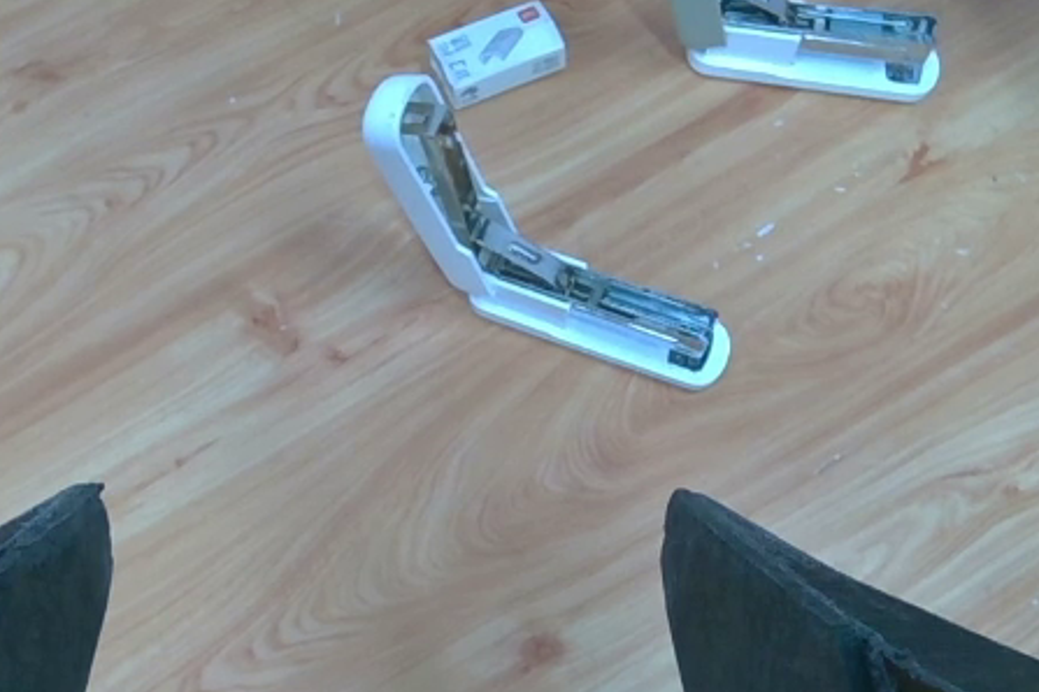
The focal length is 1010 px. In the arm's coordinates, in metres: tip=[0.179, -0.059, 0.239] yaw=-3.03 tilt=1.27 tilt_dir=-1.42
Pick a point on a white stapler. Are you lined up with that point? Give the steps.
White stapler: pixel (528, 284)
Going straight down, the gripper lands at: (453, 679)
Gap right in the image ≈ 0.032 m
Gap up in the image ≈ 0.144 m
Image right, in the arm's axes = (cos(yaw), sin(yaw)) = (cos(-3.03), sin(-3.03)) = (-0.994, -0.111)
Image up, in the arm's axes = (-sin(yaw), cos(yaw)) = (0.111, -0.994)
Move = gap right × image right + gap up × image up = 0.032 × (-0.994, -0.111) + 0.144 × (0.111, -0.994) = (-0.016, -0.147) m
New position = tip + move = (0.179, -0.059) + (-0.016, -0.147) = (0.163, -0.206) m
Distance to move = √((-0.016)² + (-0.147)²) = 0.148 m
Lined up (within 0.02 m)? 0.148 ≥ 0.02, so no
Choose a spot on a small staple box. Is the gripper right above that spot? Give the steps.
Small staple box: pixel (500, 52)
Going straight down, the gripper lands at: (453, 679)
Gap right in the image ≈ 0.026 m
Gap up in the image ≈ 0.265 m
Image right, in the arm's axes = (cos(yaw), sin(yaw)) = (cos(-3.03), sin(-3.03)) = (-0.994, -0.111)
Image up, in the arm's axes = (-sin(yaw), cos(yaw)) = (0.111, -0.994)
Move = gap right × image right + gap up × image up = 0.026 × (-0.994, -0.111) + 0.265 × (0.111, -0.994) = (0.004, -0.266) m
New position = tip + move = (0.179, -0.059) + (0.004, -0.266) = (0.183, -0.325) m
Distance to move = √(0.004² + (-0.266)²) = 0.266 m
Lined up (within 0.02 m)? 0.266 ≥ 0.02, so no
